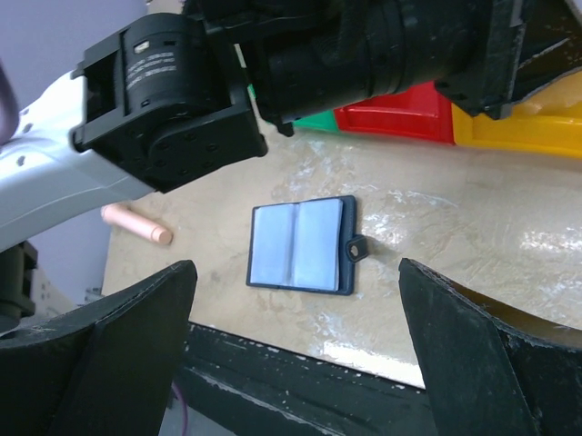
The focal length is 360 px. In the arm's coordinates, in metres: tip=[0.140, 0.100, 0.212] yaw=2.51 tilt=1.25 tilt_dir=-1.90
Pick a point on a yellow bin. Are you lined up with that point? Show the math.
Yellow bin: at (544, 124)
Going straight down, the gripper lands at: (458, 291)
Error right in the image ~ 0.082 m
Error up in the image ~ 0.102 m
Image right, in the arm's axes = (cos(yaw), sin(yaw)) = (cos(2.51), sin(2.51)) = (-0.807, 0.590)
Image up, in the arm's axes = (-sin(yaw), cos(yaw)) = (-0.590, -0.807)
Move = error right * image right + error up * image up = 0.082 * (-0.807, 0.590) + 0.102 * (-0.590, -0.807) = (-0.126, -0.034) m
Goal = tip + move = (0.140, 0.100) + (-0.126, -0.034) = (0.014, 0.066) m
Length of the move = sqrt((-0.126)**2 + (-0.034)**2) = 0.131 m
Lined up (within 0.02 m)? 0.131 >= 0.02, so no
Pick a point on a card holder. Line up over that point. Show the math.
Card holder: at (306, 244)
Going straight down, the gripper lands at: (458, 291)
Error right in the image ~ -0.154 m
Error up in the image ~ 0.057 m
Image right, in the arm's axes = (cos(yaw), sin(yaw)) = (cos(2.51), sin(2.51)) = (-0.807, 0.590)
Image up, in the arm's axes = (-sin(yaw), cos(yaw)) = (-0.590, -0.807)
Move = error right * image right + error up * image up = -0.154 * (-0.807, 0.590) + 0.057 * (-0.590, -0.807) = (0.091, -0.137) m
Goal = tip + move = (0.140, 0.100) + (0.091, -0.137) = (0.231, -0.037) m
Length of the move = sqrt(0.091**2 + (-0.137)**2) = 0.164 m
Lined up before the move (within 0.02 m)? 0.164 >= 0.02, so no
